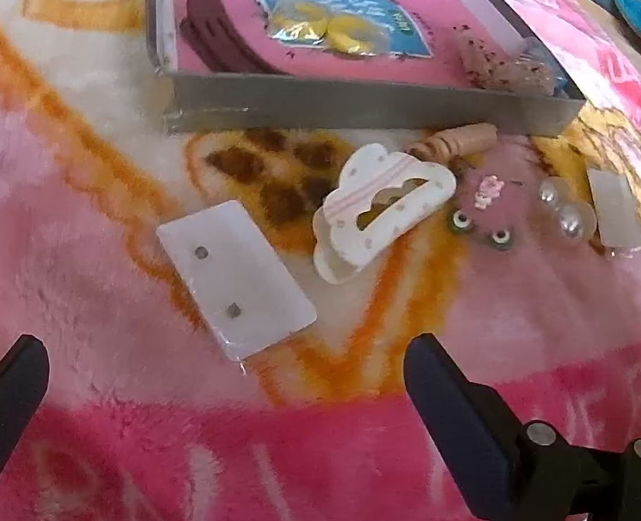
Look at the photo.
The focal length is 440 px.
The grey tray near 366,116 appears at a camera distance of 0.231 m.
The image puts pixel 252,64 at a depth of 0.242 m.
Measured in 3D, the distance from the white hair clip near 380,208 to pixel 341,388 is 0.075 m.
The distance from the camera to the white hair clip near 380,208 is 0.185 m.
